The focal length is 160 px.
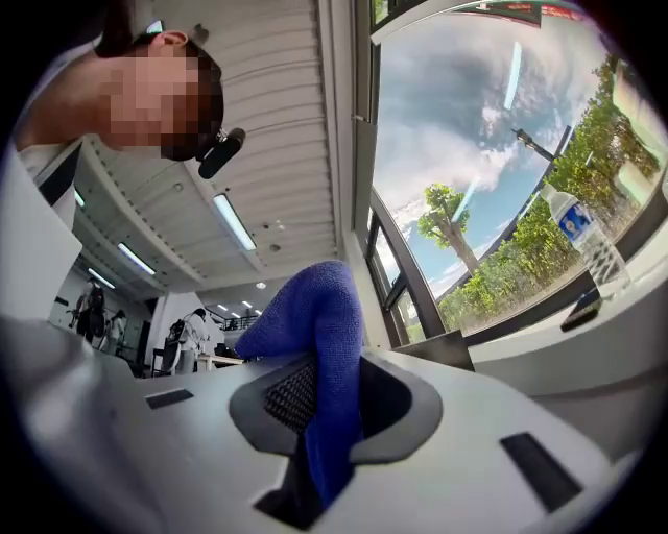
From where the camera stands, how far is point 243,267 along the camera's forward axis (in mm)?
3684

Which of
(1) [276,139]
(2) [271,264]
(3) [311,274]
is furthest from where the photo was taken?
(2) [271,264]

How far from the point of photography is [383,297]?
6.818 ft

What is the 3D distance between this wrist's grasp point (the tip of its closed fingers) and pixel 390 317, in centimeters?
205.3

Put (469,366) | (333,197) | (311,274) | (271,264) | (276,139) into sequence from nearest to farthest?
(311,274) < (469,366) < (276,139) < (333,197) < (271,264)

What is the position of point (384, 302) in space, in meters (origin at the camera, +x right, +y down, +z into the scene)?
(0.599, 0.448, 1.980)

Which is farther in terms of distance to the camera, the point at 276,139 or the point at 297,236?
the point at 297,236

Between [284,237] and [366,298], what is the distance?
218.9 centimetres

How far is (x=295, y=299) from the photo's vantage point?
0.274 ft

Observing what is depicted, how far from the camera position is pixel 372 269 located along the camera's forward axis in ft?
7.853

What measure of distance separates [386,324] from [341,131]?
2500 mm

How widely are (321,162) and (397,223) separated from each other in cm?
155.3

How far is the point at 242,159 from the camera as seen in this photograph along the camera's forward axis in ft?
5.895

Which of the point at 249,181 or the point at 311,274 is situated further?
the point at 249,181

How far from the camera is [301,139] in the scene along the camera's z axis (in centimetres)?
179.1

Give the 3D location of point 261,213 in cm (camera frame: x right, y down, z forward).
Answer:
(-141.3, -101.7, 263.7)

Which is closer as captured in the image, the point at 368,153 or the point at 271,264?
the point at 368,153

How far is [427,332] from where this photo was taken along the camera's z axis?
37.81 inches

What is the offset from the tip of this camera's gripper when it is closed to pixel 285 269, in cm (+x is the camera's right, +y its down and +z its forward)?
(-134.0, -2.7, 377.8)

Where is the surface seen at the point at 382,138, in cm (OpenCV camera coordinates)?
(42.1, -124.9, 122.4)

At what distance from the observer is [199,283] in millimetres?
3680

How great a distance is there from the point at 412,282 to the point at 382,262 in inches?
43.67

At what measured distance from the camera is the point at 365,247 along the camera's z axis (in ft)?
7.739

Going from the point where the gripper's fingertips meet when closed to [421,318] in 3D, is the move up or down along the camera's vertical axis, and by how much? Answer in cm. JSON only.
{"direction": "down", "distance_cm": 30.2}

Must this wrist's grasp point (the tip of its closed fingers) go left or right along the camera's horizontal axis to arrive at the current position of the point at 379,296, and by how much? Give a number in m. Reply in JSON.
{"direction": "right", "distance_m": 0.577}

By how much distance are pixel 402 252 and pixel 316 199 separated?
1.977 meters

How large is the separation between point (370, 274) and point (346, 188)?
136.9cm
